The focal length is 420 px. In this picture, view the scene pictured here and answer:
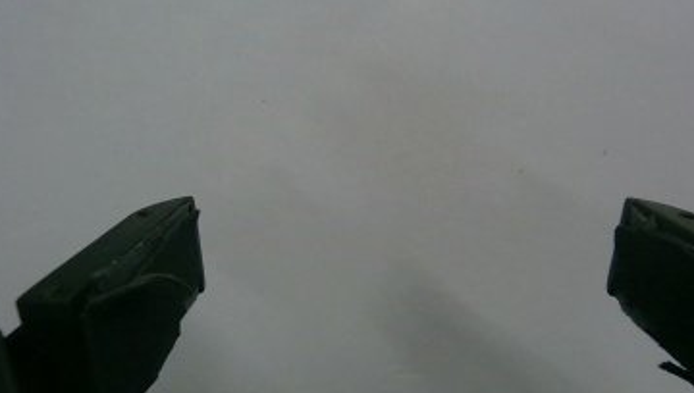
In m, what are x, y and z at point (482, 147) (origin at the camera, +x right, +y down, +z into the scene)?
(0.058, -0.021, 0.175)

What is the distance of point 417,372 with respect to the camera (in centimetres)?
14.0

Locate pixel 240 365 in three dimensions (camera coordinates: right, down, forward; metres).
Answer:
(-0.036, 0.057, 0.145)

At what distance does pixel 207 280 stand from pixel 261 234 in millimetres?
26

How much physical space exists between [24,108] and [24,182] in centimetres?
4.1

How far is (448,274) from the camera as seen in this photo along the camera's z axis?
0.153 m

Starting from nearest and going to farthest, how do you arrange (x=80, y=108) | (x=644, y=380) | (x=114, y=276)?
(x=114, y=276) < (x=644, y=380) < (x=80, y=108)

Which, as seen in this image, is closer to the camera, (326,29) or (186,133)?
(186,133)

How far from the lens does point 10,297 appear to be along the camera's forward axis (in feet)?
0.525

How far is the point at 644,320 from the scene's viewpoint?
78 millimetres

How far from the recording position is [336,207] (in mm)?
167

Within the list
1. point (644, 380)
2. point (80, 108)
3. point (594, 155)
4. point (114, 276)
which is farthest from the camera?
point (80, 108)

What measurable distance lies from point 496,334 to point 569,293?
0.031 metres

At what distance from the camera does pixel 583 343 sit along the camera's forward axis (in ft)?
0.460

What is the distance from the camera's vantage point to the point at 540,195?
164 mm

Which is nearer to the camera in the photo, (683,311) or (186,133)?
(683,311)

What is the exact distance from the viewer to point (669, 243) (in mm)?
71

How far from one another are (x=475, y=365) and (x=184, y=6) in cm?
21.9

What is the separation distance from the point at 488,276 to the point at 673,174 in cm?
9.1

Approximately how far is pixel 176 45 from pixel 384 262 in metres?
0.151

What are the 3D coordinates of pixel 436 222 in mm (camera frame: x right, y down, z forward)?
(35, 10, 162)

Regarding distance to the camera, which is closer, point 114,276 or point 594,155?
point 114,276

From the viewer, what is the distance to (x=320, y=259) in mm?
159
